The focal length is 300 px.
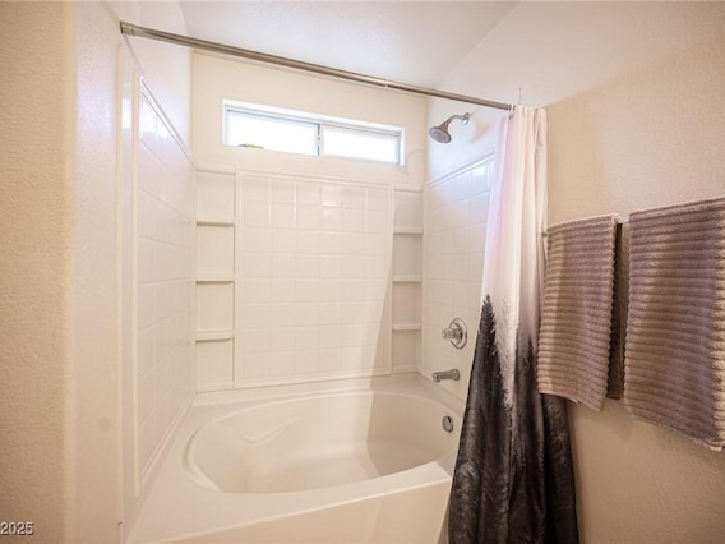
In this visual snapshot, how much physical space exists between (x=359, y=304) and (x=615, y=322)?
53.1 inches

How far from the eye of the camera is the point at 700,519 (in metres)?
0.74

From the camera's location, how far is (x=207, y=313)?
175 cm

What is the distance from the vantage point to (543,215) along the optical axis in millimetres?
1136

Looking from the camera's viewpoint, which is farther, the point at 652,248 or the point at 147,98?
the point at 147,98

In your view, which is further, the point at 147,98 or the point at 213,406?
the point at 213,406

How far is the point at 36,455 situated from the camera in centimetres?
62

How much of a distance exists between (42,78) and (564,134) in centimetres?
149

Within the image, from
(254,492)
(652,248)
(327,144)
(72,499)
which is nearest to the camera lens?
(72,499)

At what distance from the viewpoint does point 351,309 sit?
1975 millimetres

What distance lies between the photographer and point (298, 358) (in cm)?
189

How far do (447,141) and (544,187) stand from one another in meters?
0.65

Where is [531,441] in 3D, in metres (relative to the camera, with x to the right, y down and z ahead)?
(0.60, 0.60, 1.06)

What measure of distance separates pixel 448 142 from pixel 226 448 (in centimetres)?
203

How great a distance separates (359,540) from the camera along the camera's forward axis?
3.32 ft

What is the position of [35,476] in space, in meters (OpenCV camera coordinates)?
(-0.65, 0.41, 0.62)

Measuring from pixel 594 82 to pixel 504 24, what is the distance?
685 mm

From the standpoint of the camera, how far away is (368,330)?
201 centimetres

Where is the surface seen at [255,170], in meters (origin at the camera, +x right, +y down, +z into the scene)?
(-0.62, -0.60, 1.79)

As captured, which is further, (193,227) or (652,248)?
(193,227)

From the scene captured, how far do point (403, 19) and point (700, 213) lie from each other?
145 centimetres

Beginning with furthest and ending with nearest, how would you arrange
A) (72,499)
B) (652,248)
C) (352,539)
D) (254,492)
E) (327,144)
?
(327,144) > (254,492) > (352,539) > (652,248) > (72,499)

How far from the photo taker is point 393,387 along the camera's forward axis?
1999 mm
